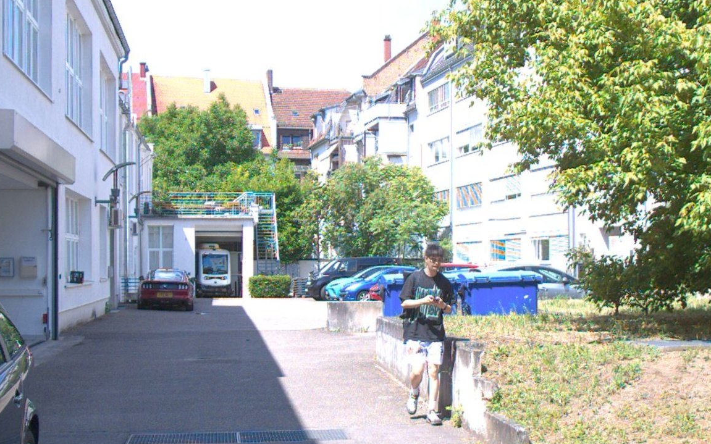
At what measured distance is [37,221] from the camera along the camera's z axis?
69.1 ft

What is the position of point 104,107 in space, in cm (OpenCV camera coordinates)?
(-806, -350, 3199)

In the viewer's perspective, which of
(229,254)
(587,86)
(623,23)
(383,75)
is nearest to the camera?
(623,23)

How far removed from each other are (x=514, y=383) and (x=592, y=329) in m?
2.95

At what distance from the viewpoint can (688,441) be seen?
24.6ft

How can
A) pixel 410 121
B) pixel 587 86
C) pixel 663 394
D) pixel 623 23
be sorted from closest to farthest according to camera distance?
pixel 663 394 → pixel 623 23 → pixel 587 86 → pixel 410 121

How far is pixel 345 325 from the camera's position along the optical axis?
881 inches

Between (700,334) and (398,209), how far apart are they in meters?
45.8

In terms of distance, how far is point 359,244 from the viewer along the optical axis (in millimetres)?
58868

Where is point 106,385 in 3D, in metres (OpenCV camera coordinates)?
(-3.34, 2.09, 13.25)

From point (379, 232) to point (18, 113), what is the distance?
39.1m

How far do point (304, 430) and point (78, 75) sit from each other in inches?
732

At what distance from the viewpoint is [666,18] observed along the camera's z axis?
1006 centimetres

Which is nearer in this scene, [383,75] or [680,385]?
[680,385]

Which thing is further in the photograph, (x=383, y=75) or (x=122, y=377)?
(x=383, y=75)

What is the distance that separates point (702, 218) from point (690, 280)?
325 centimetres

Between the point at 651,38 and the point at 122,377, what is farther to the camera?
the point at 122,377

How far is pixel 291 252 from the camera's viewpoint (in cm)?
6160

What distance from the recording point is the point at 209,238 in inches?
2222

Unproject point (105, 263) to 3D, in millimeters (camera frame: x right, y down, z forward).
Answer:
(-7648, 1207, 30362)

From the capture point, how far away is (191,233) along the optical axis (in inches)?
1994

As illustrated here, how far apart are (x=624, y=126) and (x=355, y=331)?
12482 mm

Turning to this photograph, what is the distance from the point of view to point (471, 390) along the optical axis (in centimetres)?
961
